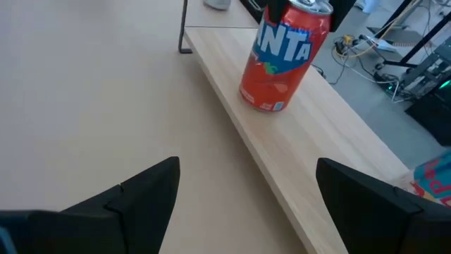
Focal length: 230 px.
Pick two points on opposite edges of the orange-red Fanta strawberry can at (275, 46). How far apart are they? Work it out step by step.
Actual span ~ 6.3 cm
Endpoints: (257, 37), (310, 64)
Span in pixels = sqrt((310 - 257)**2 + (64 - 37)**2) = 59 px
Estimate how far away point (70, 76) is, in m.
0.30
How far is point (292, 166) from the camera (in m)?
0.24
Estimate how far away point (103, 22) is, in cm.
39.1
